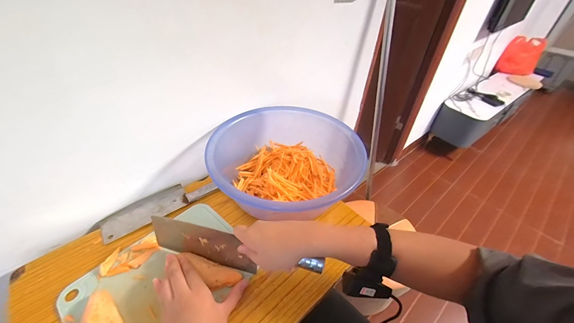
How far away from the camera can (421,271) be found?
35.2 cm

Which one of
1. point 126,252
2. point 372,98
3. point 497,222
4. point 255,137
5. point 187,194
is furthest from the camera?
point 497,222

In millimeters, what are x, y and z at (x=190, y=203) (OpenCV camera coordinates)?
(-224, 98, 574)

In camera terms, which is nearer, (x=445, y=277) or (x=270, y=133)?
(x=445, y=277)

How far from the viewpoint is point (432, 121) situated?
208.5 centimetres

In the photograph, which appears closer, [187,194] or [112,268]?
[112,268]

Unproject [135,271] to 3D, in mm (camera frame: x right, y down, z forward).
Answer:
(-279, 202, 455)

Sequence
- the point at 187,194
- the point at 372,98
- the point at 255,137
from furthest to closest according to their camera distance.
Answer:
the point at 372,98 → the point at 255,137 → the point at 187,194

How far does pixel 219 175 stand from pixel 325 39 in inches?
21.17

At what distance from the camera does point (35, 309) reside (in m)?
0.403

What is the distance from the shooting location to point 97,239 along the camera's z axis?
19.93 inches

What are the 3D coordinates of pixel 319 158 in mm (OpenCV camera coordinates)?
(91, -10, 700)

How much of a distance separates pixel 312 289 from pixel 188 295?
21.0 cm

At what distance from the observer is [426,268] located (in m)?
0.349

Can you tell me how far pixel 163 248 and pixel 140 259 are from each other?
4.1 cm

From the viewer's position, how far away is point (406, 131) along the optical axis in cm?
181.2

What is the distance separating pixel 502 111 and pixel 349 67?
168.4 cm

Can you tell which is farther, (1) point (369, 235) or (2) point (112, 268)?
(2) point (112, 268)

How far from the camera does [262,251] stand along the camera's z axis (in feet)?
1.237

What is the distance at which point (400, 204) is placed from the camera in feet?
6.247

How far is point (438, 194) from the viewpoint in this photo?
182.3 centimetres

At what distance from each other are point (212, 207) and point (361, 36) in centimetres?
71.3

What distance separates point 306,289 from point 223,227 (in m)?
0.210
